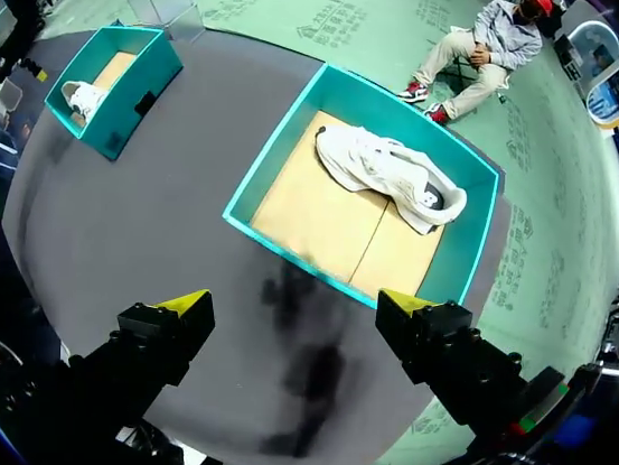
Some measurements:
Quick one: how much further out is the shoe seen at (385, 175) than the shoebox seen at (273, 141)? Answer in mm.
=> About 52 millimetres further away.
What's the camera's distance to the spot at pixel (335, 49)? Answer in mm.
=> 1333 millimetres from the camera.
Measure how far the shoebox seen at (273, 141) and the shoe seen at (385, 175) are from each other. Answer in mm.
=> My estimate is 177 millimetres.
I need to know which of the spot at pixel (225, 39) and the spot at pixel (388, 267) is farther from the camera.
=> Farther: the spot at pixel (225, 39)
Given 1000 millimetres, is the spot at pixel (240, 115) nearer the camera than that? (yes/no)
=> yes
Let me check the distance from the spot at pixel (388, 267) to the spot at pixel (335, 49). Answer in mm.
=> Roughly 1637 millimetres in a straight line.
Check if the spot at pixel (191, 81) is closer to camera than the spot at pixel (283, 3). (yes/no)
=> yes
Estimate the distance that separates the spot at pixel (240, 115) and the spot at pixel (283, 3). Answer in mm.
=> Looks like 1973 millimetres.
